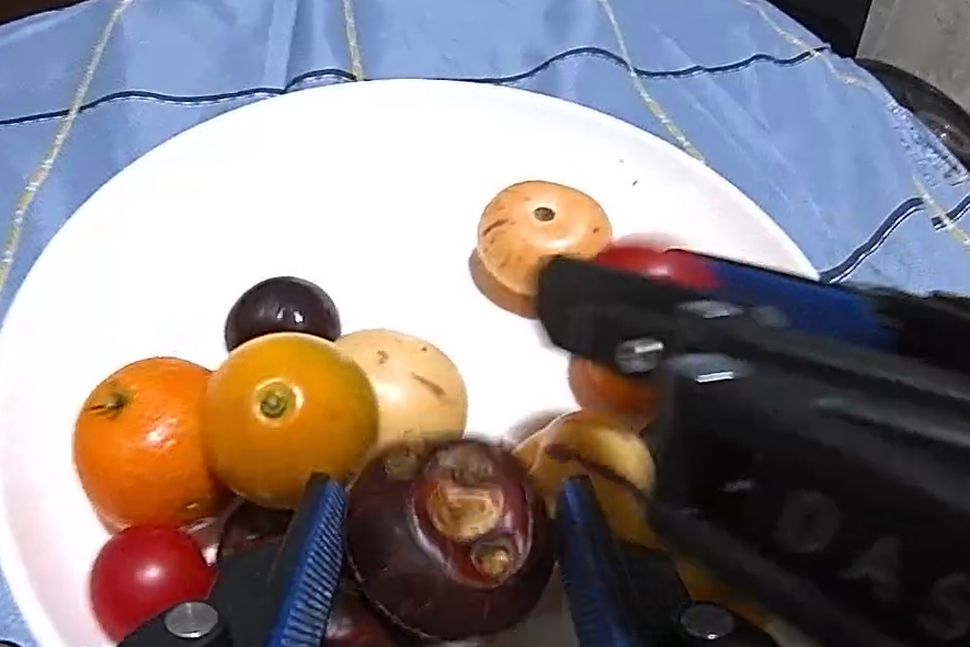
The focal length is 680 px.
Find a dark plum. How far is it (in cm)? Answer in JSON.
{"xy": [283, 314], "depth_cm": 18.2}
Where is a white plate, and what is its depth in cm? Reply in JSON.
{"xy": [349, 155], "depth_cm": 25.2}
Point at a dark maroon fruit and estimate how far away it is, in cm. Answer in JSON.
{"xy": [453, 538], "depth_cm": 10.9}
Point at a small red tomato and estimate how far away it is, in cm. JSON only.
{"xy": [148, 577], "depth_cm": 12.4}
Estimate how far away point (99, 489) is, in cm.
13.8
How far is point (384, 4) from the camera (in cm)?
37.2
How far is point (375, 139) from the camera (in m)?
0.254
